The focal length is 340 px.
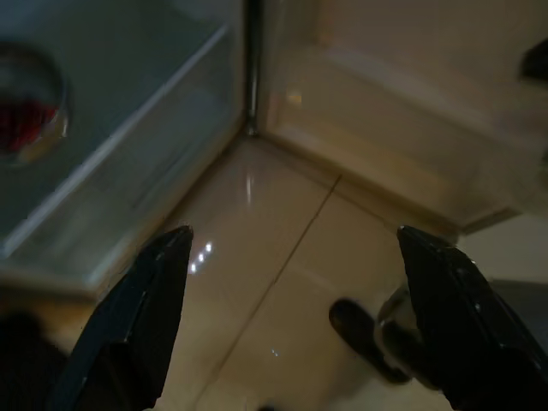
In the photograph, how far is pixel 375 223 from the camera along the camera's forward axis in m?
0.78

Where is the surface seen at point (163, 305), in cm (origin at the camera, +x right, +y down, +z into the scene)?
(-2.7, 2.4, 8.2)

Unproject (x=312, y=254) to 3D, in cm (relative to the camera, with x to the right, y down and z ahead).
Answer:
(8.2, 10.5, 74.5)

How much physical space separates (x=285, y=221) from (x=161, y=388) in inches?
27.01

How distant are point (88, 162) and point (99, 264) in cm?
25.7

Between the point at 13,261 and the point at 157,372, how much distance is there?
407 mm

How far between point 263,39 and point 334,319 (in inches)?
21.02

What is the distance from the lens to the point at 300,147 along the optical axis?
80.2 centimetres

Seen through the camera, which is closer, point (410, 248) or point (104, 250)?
point (410, 248)

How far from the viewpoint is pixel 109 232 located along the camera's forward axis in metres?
0.55

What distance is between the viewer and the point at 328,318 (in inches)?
27.63

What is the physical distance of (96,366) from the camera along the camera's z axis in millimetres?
62

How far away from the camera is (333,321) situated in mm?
689

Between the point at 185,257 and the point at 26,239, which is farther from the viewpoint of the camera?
the point at 26,239

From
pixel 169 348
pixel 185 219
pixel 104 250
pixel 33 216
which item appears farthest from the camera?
pixel 185 219

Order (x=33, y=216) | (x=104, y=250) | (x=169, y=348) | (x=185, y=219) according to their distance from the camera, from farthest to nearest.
(x=185, y=219)
(x=104, y=250)
(x=33, y=216)
(x=169, y=348)

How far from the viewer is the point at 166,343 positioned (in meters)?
0.08

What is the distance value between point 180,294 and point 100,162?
1.222ft

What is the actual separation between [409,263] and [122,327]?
0.08 m

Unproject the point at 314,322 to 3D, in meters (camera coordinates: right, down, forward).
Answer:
(0.082, 0.237, 0.696)

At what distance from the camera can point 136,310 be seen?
7.0 cm

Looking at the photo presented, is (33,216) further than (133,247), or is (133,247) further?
(133,247)

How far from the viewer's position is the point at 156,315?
3.05 inches
